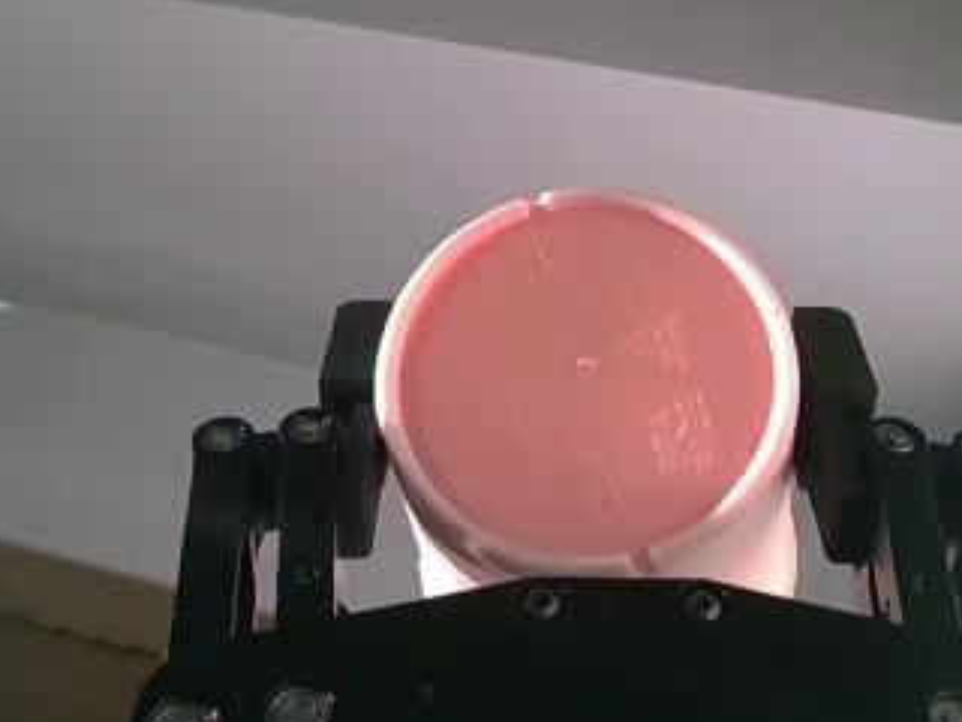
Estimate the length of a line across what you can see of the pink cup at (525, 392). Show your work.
Physical size ~ 5.3 cm
Opposite edges: (377, 392), (795, 392)
Size in pixels = 795 - 377 = 418 px
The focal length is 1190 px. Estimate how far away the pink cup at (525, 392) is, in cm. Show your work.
Depth = focal length * physical size / size in pixels = 1190 * 5.3 / 418 = 15.1 cm
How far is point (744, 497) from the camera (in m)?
0.142
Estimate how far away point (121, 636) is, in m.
1.051
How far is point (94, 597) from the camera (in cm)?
106.6
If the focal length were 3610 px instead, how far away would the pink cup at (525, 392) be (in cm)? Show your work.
Depth = focal length * physical size / size in pixels = 3610 * 5.3 / 418 = 45.8 cm
